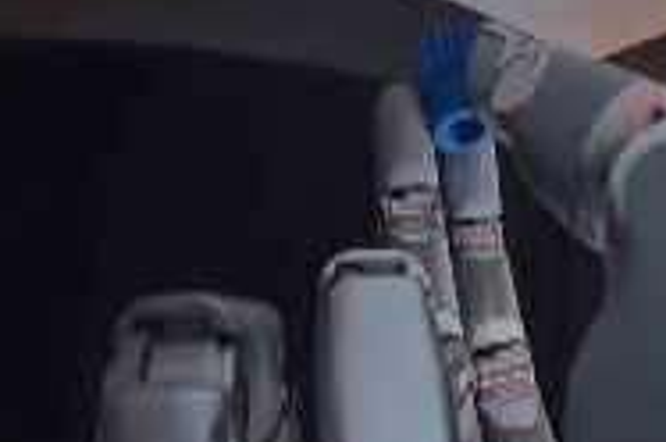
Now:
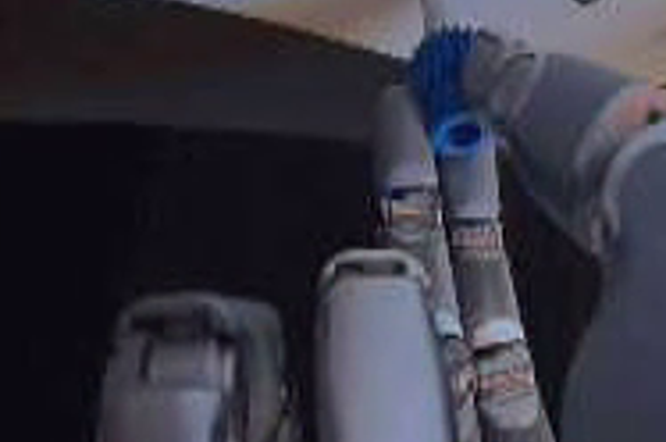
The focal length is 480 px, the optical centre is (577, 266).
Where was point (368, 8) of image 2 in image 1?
out of view
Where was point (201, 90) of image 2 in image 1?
[242, 13]
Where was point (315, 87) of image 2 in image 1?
[346, 16]
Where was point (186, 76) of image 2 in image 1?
out of view
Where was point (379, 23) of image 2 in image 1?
out of view
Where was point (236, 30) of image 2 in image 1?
out of view
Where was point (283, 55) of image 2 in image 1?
out of view
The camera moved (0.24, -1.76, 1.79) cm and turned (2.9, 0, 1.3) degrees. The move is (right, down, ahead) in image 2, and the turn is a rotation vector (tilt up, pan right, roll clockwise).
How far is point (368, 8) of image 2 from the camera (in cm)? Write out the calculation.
In image 1: out of view, so can't triangulate
Depth by eye ≈ 12.2 cm
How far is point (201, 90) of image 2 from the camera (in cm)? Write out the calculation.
In image 1: (242, 13)
Lens distortion: too large to triangulate
Depth by eye ≈ 13.6 cm
